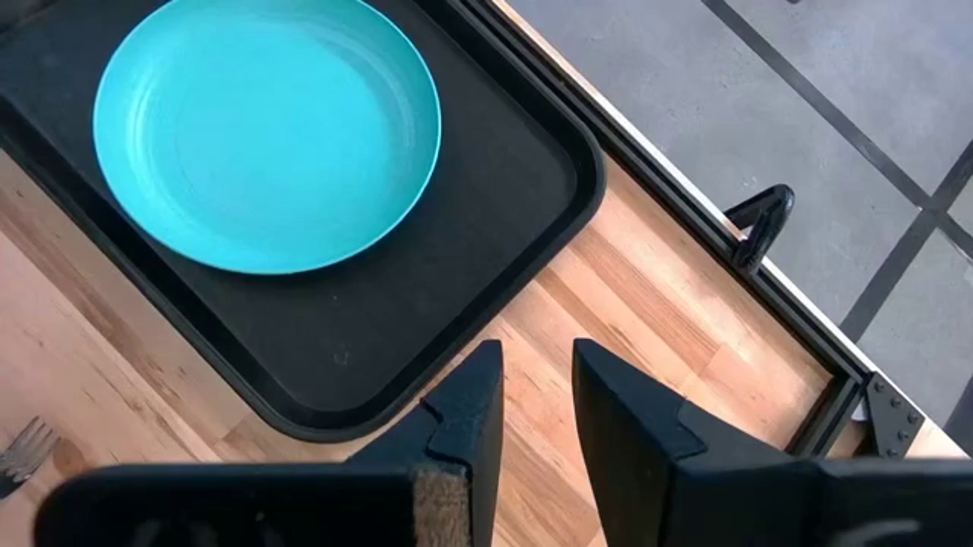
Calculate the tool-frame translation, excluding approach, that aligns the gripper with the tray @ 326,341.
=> left 143 mm and down 128 mm
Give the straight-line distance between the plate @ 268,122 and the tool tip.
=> 390 mm
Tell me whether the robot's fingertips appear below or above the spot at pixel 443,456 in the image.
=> above
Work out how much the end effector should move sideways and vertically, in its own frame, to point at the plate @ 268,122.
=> left 201 mm and up 30 mm
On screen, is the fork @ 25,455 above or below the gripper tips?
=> below
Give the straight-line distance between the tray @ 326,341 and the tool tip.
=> 311 mm
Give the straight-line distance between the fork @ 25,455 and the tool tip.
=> 412 mm
